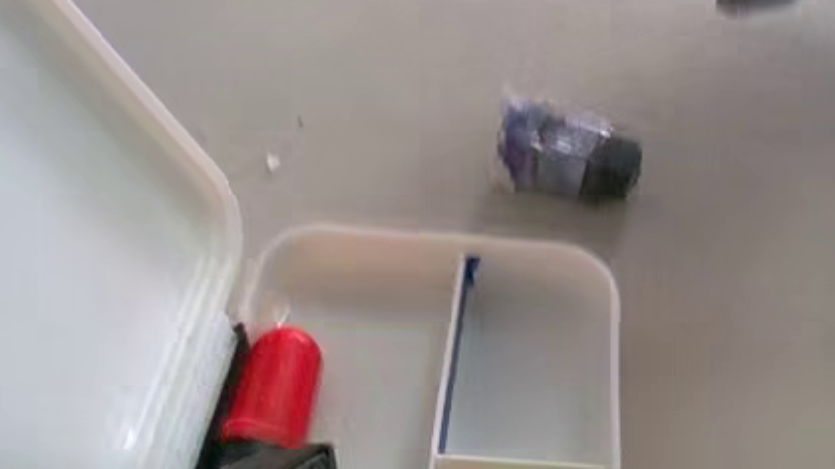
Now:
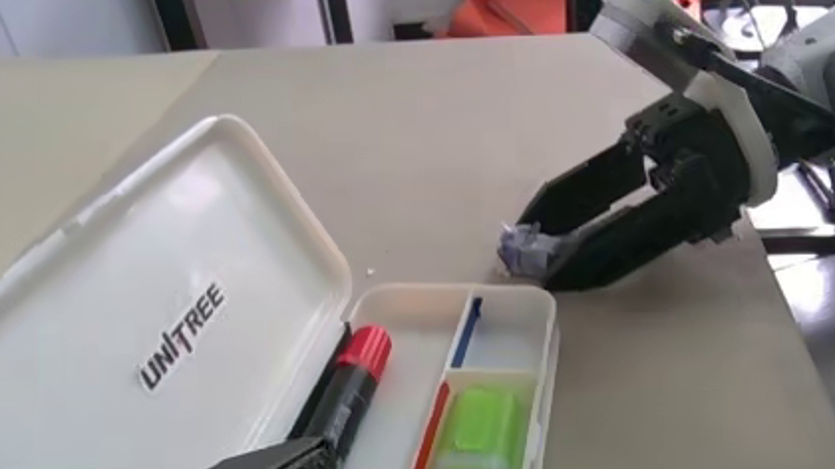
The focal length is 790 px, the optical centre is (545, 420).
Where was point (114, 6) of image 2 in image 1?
out of view
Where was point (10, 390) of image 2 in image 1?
out of view
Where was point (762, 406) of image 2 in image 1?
out of view
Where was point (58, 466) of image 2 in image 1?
out of view
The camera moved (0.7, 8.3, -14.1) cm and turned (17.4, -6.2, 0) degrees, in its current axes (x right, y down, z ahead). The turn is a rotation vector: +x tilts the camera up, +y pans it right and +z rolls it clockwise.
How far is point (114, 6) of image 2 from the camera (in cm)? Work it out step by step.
In image 1: out of view, so can't triangulate
Depth ≈ 103.8 cm
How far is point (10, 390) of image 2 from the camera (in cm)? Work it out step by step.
In image 1: out of view, so can't triangulate
Depth ≈ 18.5 cm
